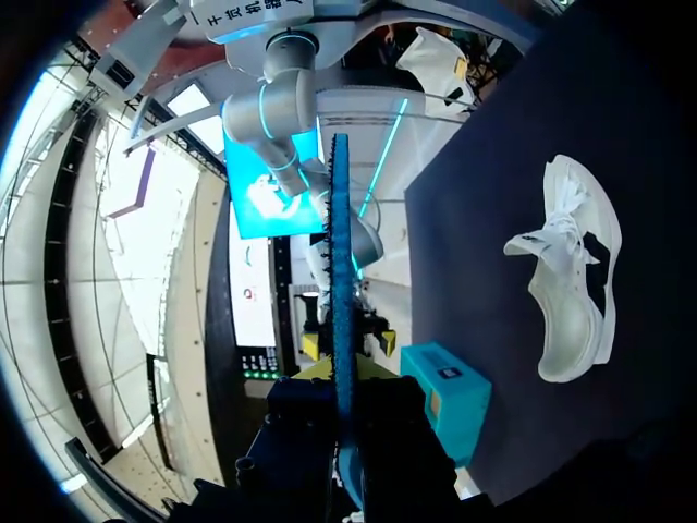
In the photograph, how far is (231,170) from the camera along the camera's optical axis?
1.340 meters

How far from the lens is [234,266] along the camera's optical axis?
617.1 cm

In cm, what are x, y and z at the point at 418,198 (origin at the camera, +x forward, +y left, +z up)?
(88.2, -29.5, 27.9)

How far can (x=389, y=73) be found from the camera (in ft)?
4.571

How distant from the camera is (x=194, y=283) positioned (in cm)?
470.7

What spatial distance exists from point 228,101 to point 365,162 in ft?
15.165

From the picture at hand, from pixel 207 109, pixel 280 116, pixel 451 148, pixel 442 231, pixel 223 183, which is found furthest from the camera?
pixel 223 183

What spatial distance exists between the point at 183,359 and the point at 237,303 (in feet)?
7.962

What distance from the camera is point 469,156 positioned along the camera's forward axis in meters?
0.472

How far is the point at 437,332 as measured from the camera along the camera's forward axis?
2.490ft

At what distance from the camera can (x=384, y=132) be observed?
139.75 inches

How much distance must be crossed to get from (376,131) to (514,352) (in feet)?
13.391

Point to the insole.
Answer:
(341, 272)

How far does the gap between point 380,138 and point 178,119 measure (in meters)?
3.369

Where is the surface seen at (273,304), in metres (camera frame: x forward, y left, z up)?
(6.510, 2.137, -1.105)

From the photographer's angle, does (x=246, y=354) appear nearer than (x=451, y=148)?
No

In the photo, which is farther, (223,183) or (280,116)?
(223,183)

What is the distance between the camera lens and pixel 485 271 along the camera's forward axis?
471 mm
